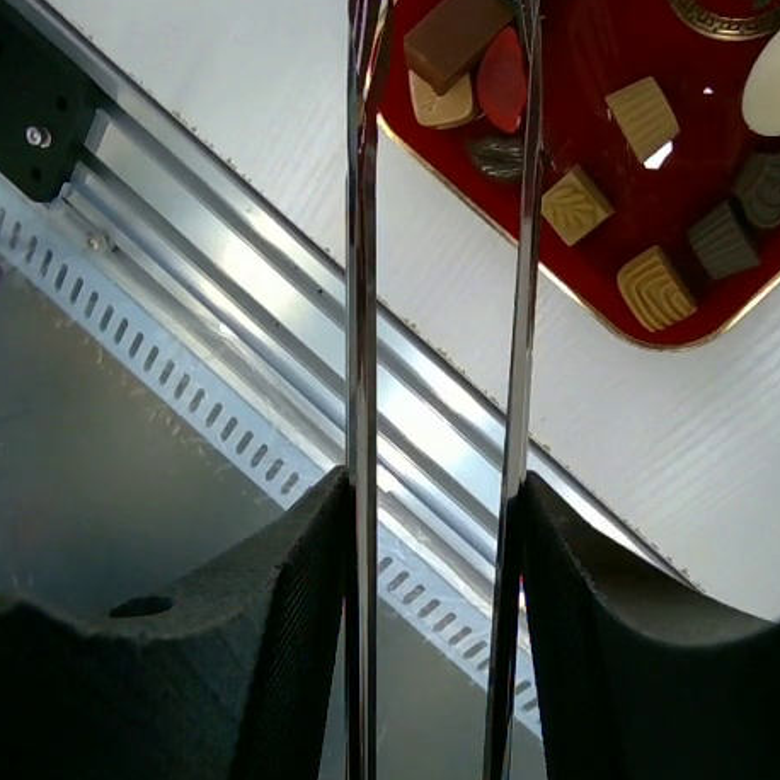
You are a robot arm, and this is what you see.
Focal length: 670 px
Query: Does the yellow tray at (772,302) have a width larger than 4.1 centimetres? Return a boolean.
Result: not in view
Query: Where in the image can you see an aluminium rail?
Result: (242,319)
